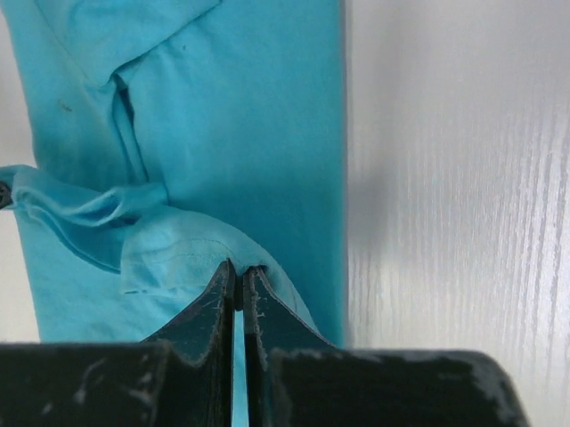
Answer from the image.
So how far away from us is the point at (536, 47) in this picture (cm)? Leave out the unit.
14
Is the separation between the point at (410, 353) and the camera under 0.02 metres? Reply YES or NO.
NO.
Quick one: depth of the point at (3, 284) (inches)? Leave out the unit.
12
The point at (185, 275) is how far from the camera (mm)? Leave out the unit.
163
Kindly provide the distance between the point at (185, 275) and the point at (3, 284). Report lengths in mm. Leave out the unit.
249
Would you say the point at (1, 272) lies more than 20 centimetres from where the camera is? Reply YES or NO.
YES.
